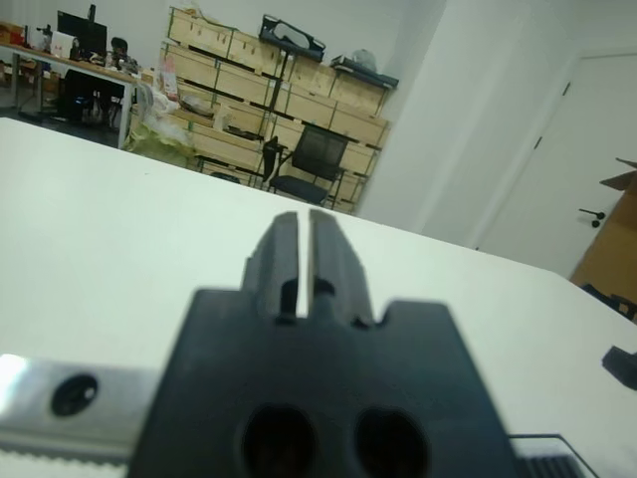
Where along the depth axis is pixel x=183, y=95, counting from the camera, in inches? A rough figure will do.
Roughly 105 inches.
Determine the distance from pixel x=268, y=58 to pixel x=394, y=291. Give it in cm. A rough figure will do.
That's roughly 291 centimetres.
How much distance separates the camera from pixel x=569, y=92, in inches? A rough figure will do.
Approximately 91 inches.
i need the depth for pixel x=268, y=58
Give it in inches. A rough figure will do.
The depth is 106 inches.
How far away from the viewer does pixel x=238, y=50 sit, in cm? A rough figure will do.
About 266 centimetres.
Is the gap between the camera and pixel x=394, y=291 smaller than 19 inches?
yes
